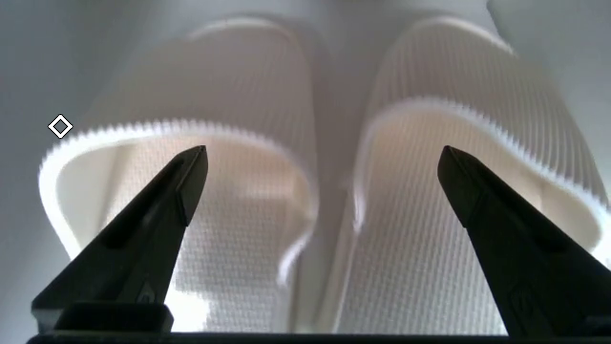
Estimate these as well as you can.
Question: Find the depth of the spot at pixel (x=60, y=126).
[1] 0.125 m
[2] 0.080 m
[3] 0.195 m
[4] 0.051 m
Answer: 3

